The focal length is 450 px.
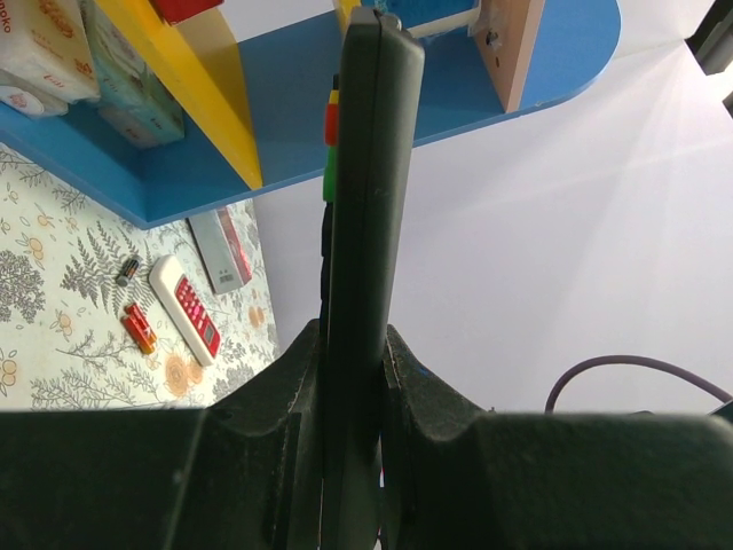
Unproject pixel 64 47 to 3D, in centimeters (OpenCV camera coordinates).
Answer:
(-20.7, -16.3, 31.3)

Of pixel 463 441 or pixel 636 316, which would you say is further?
pixel 636 316

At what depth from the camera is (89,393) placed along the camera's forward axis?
340mm

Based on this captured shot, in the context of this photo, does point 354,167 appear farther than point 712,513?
Yes

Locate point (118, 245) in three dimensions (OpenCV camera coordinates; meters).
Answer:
(-0.229, -0.032, 0.428)

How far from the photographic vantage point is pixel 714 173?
0.825m

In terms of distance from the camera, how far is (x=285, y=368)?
10.1cm

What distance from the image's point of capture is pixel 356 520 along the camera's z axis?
0.107m

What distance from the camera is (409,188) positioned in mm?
927

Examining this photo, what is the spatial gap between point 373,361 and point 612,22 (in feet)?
1.658

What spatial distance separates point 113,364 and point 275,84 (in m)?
0.331

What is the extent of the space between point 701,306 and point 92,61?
0.938m

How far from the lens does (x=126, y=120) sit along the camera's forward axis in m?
0.443

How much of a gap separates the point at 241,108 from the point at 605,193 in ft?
2.338

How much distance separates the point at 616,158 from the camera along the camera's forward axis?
86.4 centimetres

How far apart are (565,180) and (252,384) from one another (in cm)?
91.4

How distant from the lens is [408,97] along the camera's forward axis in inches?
2.74

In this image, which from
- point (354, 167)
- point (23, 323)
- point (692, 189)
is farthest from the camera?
point (692, 189)

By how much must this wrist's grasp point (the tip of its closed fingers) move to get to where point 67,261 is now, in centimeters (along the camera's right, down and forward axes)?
(-23.0, -3.2, 20.5)

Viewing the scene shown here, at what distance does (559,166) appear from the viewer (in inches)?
34.67

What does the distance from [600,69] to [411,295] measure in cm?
51.7

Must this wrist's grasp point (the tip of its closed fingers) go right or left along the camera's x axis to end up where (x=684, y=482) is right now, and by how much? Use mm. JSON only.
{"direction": "right", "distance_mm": 24}

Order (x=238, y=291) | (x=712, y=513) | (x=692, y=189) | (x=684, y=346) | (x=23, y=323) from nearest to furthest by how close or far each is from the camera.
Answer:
1. (x=712, y=513)
2. (x=23, y=323)
3. (x=238, y=291)
4. (x=684, y=346)
5. (x=692, y=189)

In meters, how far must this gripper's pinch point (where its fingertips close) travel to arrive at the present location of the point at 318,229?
0.808

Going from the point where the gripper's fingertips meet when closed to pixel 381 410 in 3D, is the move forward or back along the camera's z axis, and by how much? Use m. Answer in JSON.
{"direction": "back", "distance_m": 0.069}

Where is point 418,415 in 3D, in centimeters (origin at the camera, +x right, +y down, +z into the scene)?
(1.0, 2.2, 7.4)
